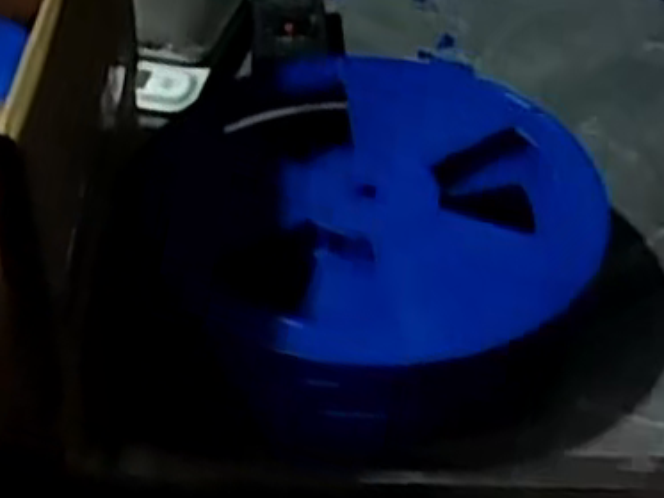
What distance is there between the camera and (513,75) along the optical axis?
43.25 inches

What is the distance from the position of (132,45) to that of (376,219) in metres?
0.316

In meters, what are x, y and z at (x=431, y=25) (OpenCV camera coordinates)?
(0.098, -0.220, 1.144)

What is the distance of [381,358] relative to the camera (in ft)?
2.285

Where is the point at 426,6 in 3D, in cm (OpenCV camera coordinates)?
(9.6, -24.7, 118.1)

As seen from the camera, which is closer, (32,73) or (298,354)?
(32,73)

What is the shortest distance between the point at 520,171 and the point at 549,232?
55 millimetres

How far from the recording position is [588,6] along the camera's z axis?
113.0 cm

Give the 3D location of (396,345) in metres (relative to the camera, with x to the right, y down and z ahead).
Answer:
(0.039, 0.058, 0.705)

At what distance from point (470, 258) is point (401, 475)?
0.513 feet

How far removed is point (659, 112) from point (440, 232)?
13.50 inches

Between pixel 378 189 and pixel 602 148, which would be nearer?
pixel 378 189

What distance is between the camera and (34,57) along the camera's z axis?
0.585 m

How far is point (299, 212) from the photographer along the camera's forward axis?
80.2 centimetres

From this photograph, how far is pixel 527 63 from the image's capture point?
109.1 centimetres

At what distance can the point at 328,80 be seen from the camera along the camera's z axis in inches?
35.82

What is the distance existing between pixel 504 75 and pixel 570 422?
1.433 feet

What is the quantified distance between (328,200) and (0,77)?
0.776 feet

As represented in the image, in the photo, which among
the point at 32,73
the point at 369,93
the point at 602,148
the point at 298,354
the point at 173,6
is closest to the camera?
the point at 32,73

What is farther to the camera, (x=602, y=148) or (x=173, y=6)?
(x=173, y=6)

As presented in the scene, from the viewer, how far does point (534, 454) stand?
73.8 centimetres

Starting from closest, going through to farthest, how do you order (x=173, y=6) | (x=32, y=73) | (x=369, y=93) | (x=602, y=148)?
(x=32, y=73) < (x=369, y=93) < (x=602, y=148) < (x=173, y=6)

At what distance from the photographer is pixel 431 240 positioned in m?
0.795
